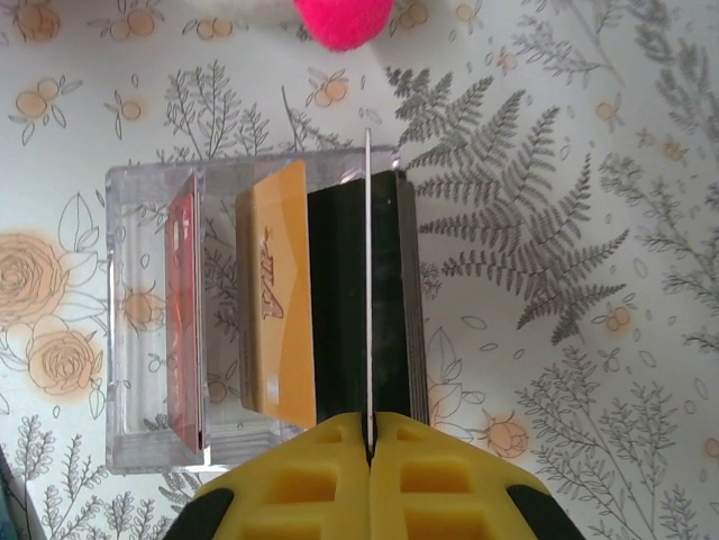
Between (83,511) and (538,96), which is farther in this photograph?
(538,96)

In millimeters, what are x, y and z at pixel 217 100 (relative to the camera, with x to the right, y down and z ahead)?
(-68, -79, 203)

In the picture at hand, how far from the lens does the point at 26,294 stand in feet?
0.608

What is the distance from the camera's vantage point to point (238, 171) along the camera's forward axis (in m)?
0.159

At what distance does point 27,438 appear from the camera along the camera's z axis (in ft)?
0.590

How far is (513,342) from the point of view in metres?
0.209

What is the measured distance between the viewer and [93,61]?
19.8 cm

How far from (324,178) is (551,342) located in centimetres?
13.7

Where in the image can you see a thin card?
(367,281)

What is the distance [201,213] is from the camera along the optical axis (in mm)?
145

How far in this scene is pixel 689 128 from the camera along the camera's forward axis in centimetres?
23.2

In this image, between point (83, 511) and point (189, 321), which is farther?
point (83, 511)

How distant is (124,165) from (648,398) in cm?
27.0

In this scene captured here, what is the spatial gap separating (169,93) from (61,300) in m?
0.104

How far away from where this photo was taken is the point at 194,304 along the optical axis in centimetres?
14.2

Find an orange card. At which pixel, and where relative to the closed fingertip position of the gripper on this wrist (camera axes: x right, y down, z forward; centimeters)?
(275,304), offset (-3.1, -2.4, 5.8)

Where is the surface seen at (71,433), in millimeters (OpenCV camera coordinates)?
(-122, 69, 182)

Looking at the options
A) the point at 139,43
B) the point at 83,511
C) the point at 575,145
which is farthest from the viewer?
the point at 575,145

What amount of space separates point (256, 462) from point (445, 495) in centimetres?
3.0
